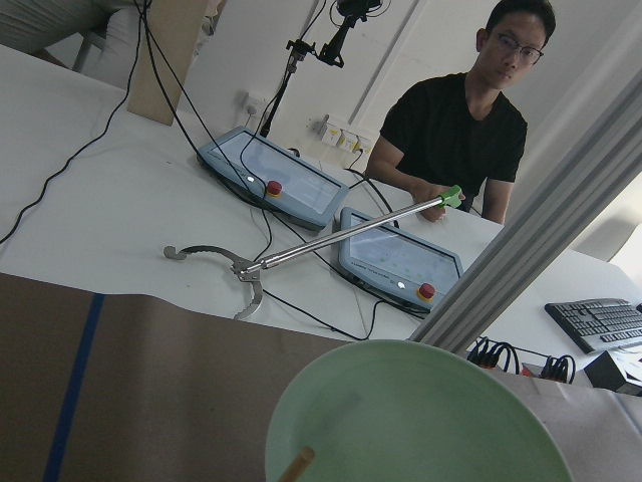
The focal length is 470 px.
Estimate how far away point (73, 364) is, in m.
0.405
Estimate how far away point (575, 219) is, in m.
0.459
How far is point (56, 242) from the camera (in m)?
0.632
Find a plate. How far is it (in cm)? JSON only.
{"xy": [386, 411], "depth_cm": 31.5}
